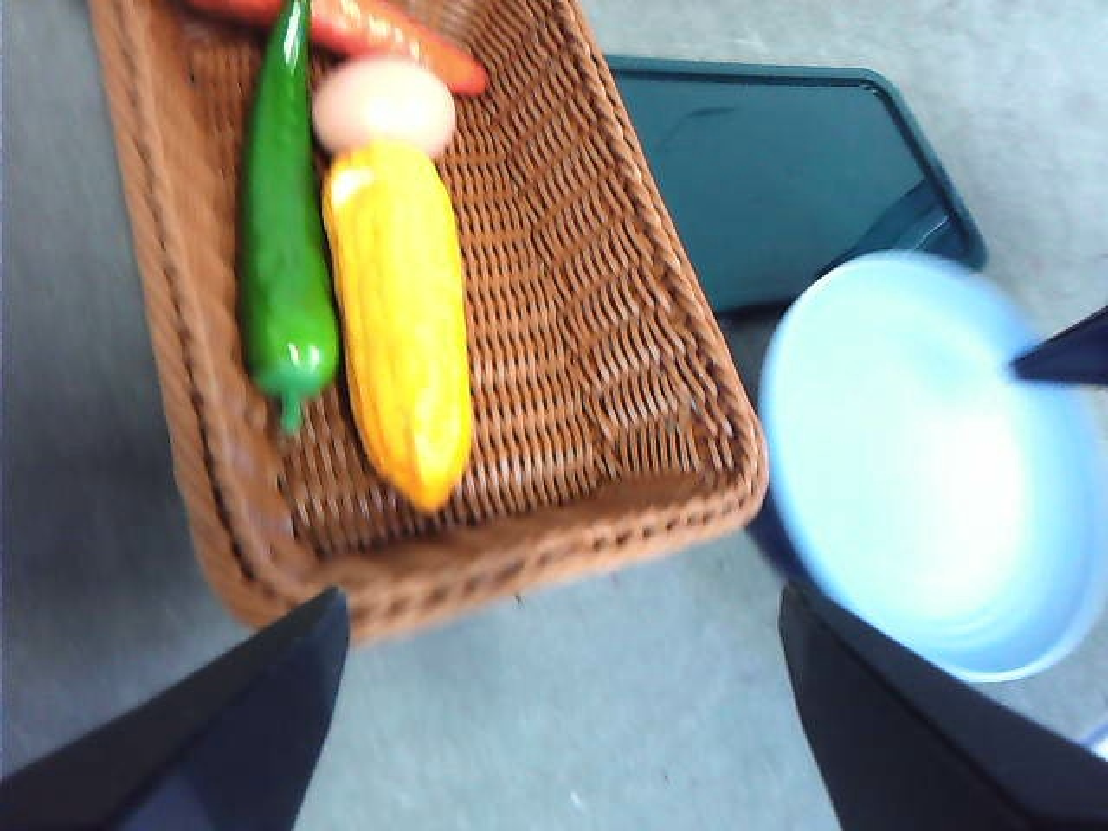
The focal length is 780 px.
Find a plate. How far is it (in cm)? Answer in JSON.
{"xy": [918, 468], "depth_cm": 41.2}
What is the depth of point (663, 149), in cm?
44.1
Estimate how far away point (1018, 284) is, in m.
0.53
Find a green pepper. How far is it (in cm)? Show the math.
Location: (283, 225)
Endpoints: (239, 221), (319, 214)
Apparent span = √((319 - 239)² + (221 - 214)²) = 80 px
Real span ≈ 2.8 cm
Distance = focal length · real span / apparent span = 780 · 2.8 / 80 = 27.3 cm
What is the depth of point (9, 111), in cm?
30.7
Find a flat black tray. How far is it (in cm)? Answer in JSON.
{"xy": [764, 175], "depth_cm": 46.6}
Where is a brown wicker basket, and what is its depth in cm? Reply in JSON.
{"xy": [589, 348], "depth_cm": 34.2}
